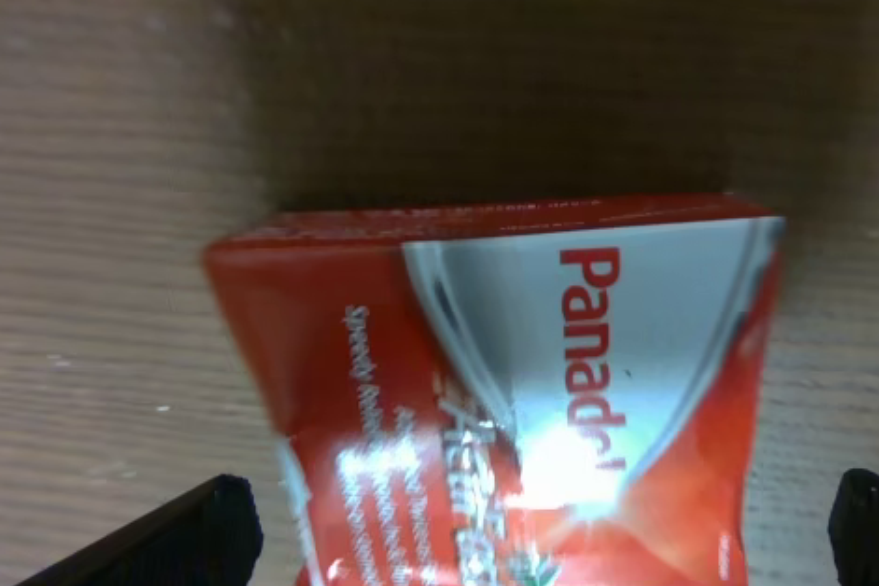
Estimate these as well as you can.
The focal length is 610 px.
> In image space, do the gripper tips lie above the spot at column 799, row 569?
yes
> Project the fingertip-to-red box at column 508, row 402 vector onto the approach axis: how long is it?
0.2 inches
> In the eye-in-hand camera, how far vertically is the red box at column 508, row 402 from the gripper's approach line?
up: 0.6 inches
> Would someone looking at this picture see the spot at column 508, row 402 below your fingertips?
no
